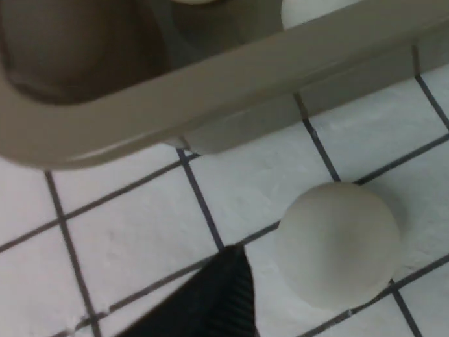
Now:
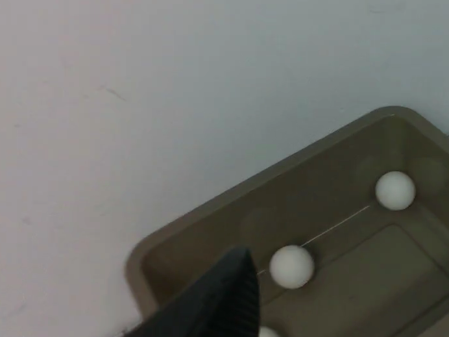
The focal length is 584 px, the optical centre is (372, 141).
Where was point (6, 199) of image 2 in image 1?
out of view
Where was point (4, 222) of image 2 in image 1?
out of view
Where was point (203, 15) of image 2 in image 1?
out of view
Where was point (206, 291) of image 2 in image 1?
on the gripper
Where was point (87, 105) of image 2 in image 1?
out of view
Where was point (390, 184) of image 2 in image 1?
out of view
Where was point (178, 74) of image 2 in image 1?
out of view
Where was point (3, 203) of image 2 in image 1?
out of view
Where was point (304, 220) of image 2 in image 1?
out of view
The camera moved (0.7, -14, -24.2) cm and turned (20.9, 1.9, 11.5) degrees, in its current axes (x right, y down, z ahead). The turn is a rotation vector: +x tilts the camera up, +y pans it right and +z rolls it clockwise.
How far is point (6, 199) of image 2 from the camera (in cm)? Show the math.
In image 1: out of view, so can't triangulate
Depth ≈ 42.1 cm
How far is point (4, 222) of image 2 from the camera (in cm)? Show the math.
In image 1: out of view, so can't triangulate
Depth ≈ 43.1 cm
